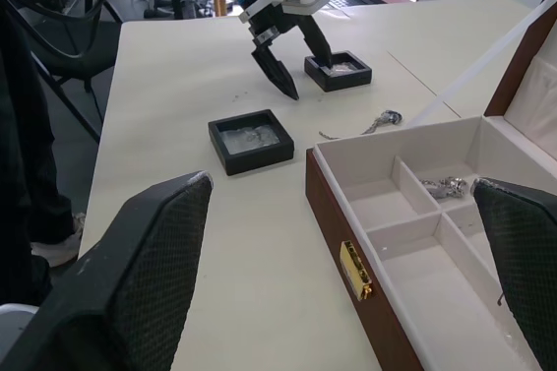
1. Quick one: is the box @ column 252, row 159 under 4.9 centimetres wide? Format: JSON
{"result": false}
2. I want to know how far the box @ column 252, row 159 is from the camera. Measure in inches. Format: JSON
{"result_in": 14.3}
